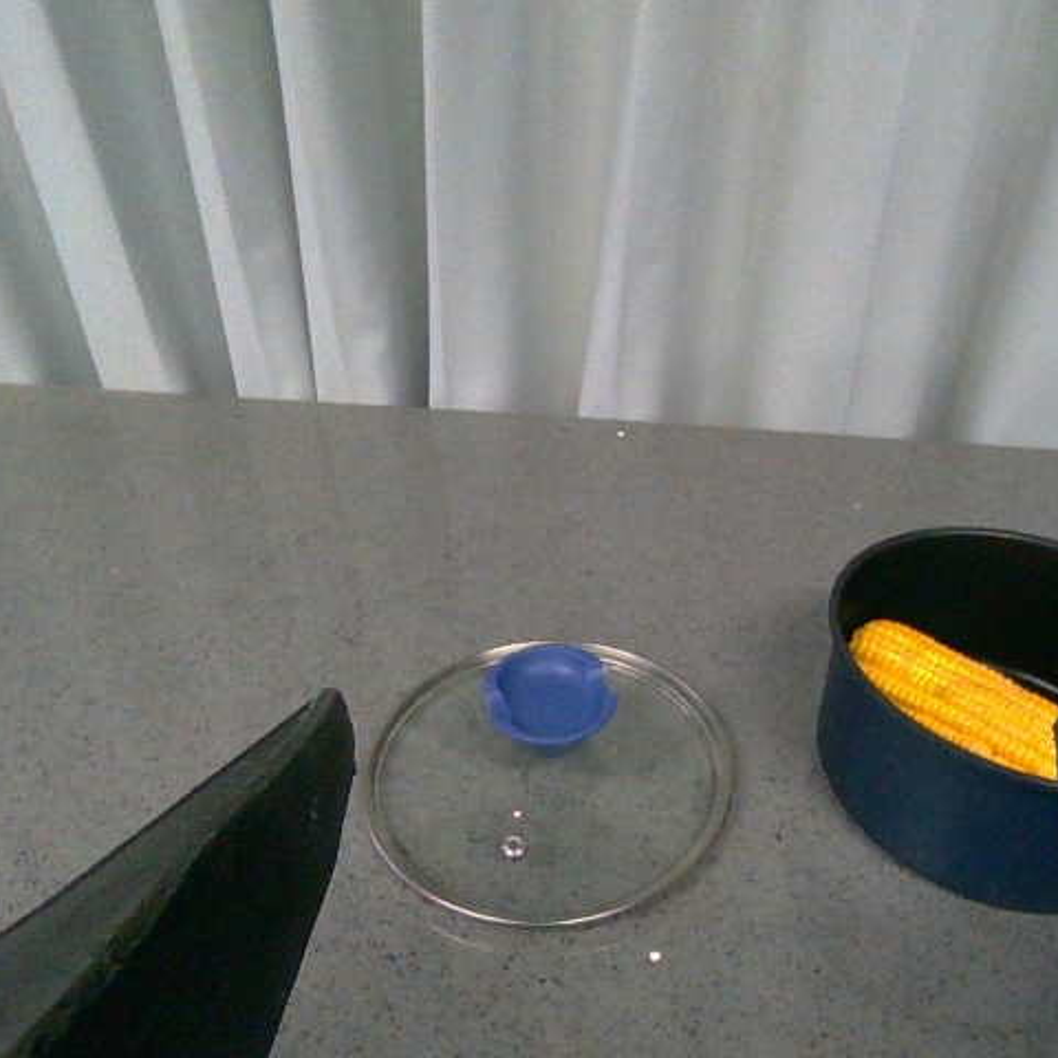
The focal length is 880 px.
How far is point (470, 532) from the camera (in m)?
0.591
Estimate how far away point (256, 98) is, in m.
0.628
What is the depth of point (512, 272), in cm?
67.7
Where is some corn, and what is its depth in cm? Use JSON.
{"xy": [948, 693], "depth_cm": 38.6}
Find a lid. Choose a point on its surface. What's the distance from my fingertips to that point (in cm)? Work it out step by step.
Where the fingertips would meet: at (692, 727), depth ≈ 10.2 cm
Lid: at (512, 836), depth ≈ 37.9 cm
Ahead = object depth - fingertip depth = 37.9 - 10.2 = 27.7 cm
Right of the fingertips ≈ -5.3 cm
Down from the fingertips ≈ 10.6 cm
Total distance = sqrt(ahead^2 + right^2 + down^2) = sqrt(27.7^2 + (-5.3)^2 + 10.6^2) = 30.1 cm
